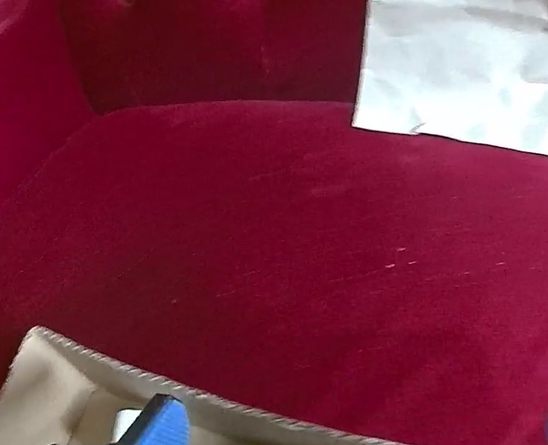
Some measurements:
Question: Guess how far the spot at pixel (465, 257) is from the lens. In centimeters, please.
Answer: 26.1

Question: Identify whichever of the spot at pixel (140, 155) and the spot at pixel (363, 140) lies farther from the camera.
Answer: spot at pixel (140, 155)

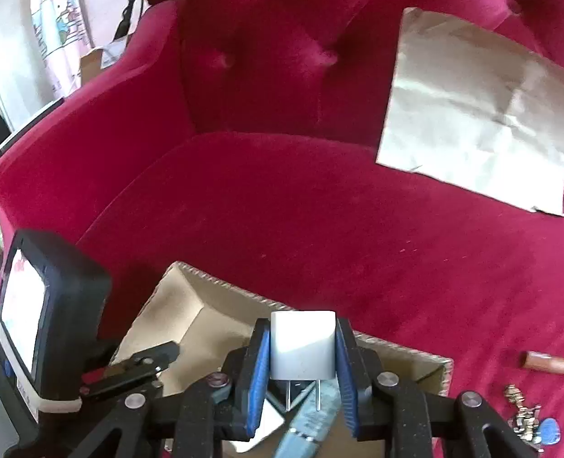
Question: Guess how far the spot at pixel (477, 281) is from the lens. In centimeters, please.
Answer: 23.1

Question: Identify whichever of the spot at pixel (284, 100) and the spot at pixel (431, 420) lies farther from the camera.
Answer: spot at pixel (284, 100)

